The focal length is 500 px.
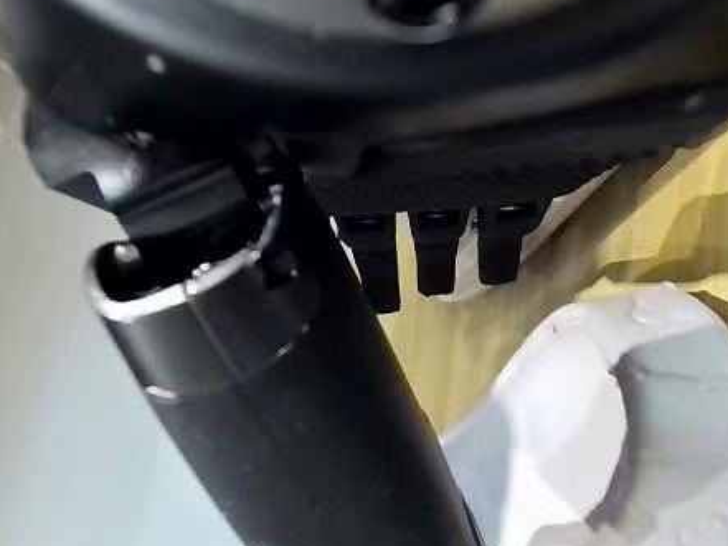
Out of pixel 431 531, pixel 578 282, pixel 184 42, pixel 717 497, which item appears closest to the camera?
pixel 184 42

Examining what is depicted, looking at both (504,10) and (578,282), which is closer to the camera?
(504,10)

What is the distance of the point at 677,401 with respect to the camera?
0.11 m

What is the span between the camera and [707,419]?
10.8 cm

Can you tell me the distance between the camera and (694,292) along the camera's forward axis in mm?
131

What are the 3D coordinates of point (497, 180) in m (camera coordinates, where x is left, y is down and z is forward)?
(-0.018, -0.012, 0.069)

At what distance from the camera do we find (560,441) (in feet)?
0.37

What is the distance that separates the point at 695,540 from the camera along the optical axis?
0.333 ft

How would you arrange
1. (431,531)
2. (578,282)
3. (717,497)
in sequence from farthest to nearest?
(578,282)
(717,497)
(431,531)

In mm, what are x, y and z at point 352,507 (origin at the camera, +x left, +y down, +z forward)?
(2, 33, 66)

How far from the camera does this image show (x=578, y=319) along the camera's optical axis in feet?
0.42

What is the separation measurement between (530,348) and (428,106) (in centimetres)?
10.3

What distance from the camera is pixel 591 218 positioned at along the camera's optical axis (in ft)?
0.56

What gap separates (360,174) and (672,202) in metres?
0.12

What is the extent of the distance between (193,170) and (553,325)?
112 mm

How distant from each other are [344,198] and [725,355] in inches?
3.77

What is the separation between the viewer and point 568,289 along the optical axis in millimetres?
175

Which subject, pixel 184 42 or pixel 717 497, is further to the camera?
pixel 717 497

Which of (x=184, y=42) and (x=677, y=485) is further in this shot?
(x=677, y=485)

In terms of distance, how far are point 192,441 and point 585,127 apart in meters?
0.06

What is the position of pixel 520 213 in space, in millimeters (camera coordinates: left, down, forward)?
(-36, -13, 118)

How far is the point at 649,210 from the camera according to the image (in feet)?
0.49

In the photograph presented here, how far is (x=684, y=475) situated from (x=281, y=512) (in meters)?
0.09
